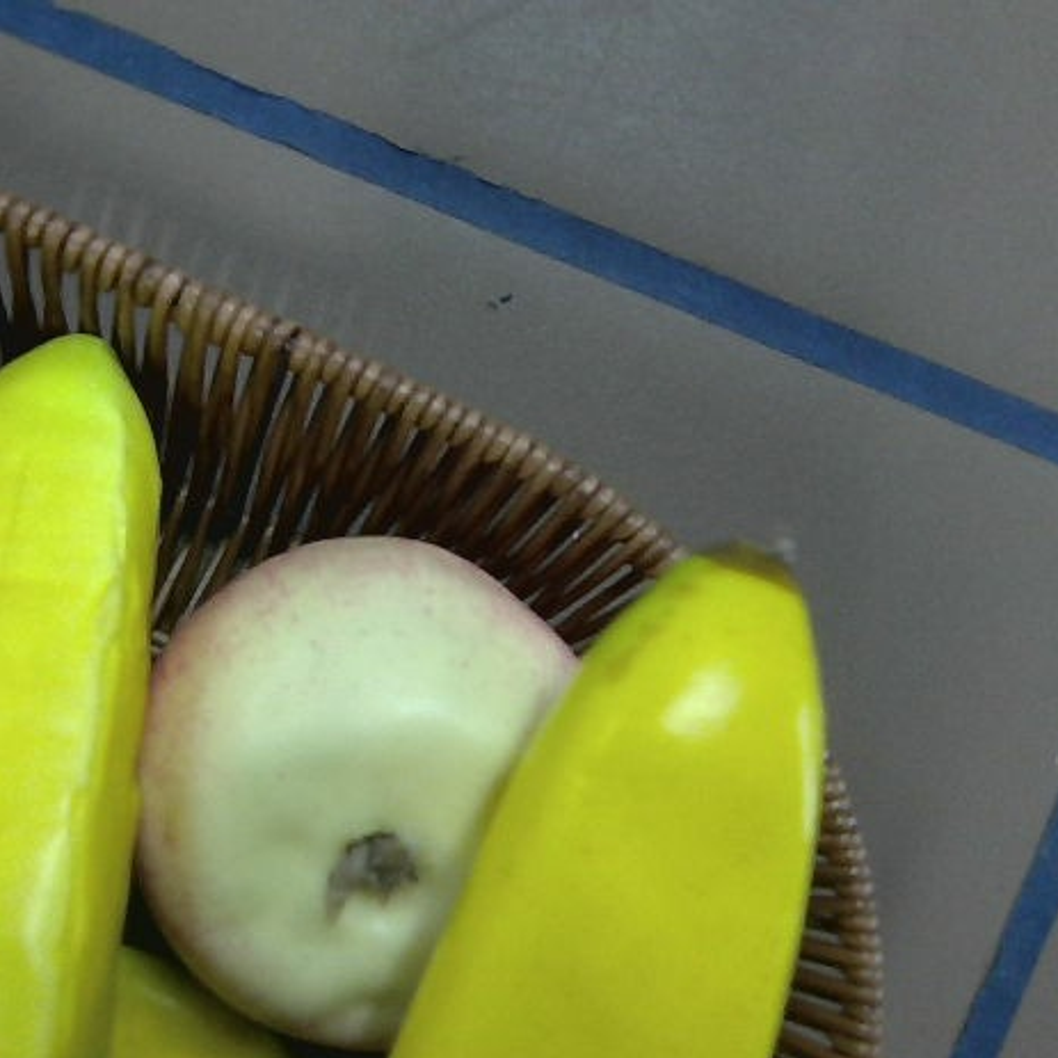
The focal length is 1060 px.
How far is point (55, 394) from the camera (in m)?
0.159
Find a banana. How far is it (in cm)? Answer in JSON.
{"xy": [615, 954], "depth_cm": 12.4}
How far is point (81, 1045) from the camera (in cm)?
12.6
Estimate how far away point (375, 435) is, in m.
0.189
